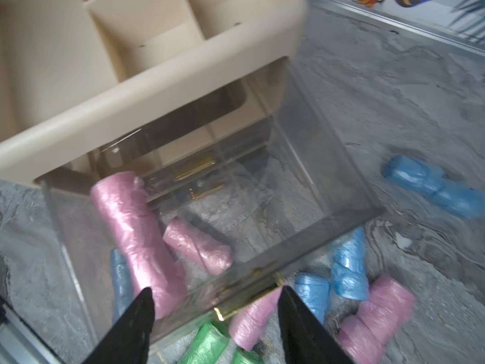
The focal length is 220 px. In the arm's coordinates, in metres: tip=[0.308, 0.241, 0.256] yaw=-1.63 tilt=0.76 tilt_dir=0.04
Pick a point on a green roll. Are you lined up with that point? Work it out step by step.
Green roll: at (211, 340)
Going straight down, the gripper lands at: (226, 283)
Gap right in the picture ≈ -0.029 m
Gap up in the picture ≈ -0.087 m
Picture right, in the arm's axes = (cos(yaw), sin(yaw)) = (cos(-1.63), sin(-1.63)) = (-0.059, -0.998)
Picture up, in the arm's axes = (-sin(yaw), cos(yaw)) = (0.998, -0.059)
Move = gap right × picture right + gap up × picture up = -0.029 × (-0.059, -0.998) + (-0.087) × (0.998, -0.059) = (-0.085, 0.034) m
New position = tip + move = (0.308, 0.241) + (-0.085, 0.034) = (0.223, 0.275) m
Length of the move = √((-0.085)² + 0.034²) = 0.092 m
Lined up (within 0.02 m)? 0.092 ≥ 0.02, so no
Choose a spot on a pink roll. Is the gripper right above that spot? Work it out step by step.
Pink roll: at (211, 254)
Going straight down, the gripper lands at: (226, 283)
Gap right in the picture ≈ -0.030 m
Gap up in the picture ≈ 0.010 m
Picture right, in the arm's axes = (cos(yaw), sin(yaw)) = (cos(-1.63), sin(-1.63)) = (-0.059, -0.998)
Picture up, in the arm's axes = (-sin(yaw), cos(yaw)) = (0.998, -0.059)
Move = gap right × picture right + gap up × picture up = -0.030 × (-0.059, -0.998) + 0.010 × (0.998, -0.059) = (0.012, 0.029) m
New position = tip + move = (0.308, 0.241) + (0.012, 0.029) = (0.320, 0.270) m
Length of the move = √(0.012² + 0.029²) = 0.031 m
Lined up (within 0.02 m)? 0.031 ≥ 0.02, so no
